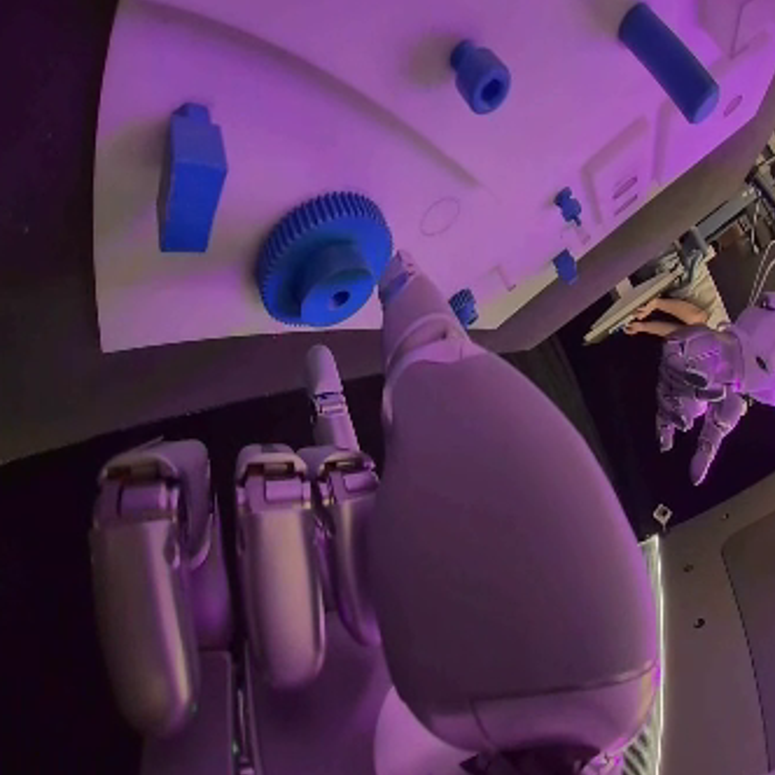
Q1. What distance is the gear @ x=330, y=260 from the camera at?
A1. Approximately 0.106 metres.

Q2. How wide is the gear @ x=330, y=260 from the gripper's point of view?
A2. Approximately 0.054 metres.

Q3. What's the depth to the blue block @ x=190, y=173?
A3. Approximately 0.049 metres.

